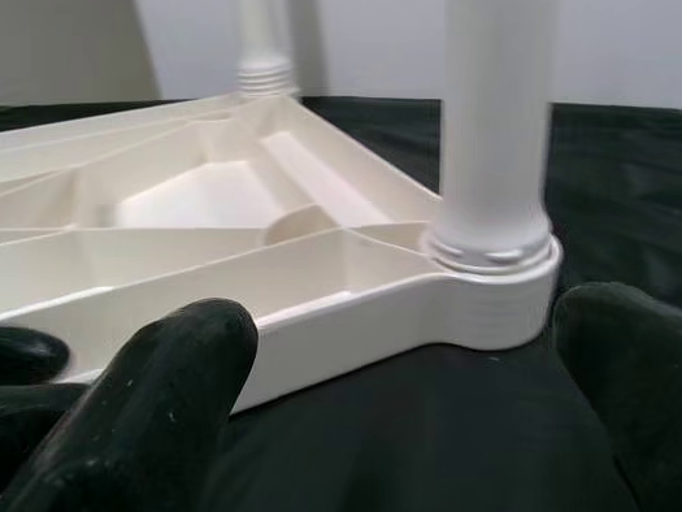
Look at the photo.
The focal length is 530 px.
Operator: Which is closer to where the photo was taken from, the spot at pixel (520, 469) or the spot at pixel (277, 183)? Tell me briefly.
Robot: the spot at pixel (520, 469)
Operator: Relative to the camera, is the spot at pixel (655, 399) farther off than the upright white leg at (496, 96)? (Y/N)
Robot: N
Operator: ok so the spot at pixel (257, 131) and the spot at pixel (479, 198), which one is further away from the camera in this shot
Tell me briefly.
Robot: The spot at pixel (257, 131) sits farther back.
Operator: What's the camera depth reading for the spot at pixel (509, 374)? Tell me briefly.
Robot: The depth is 18.6 cm.
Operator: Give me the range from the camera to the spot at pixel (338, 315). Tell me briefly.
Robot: Looks like 18.6 cm.
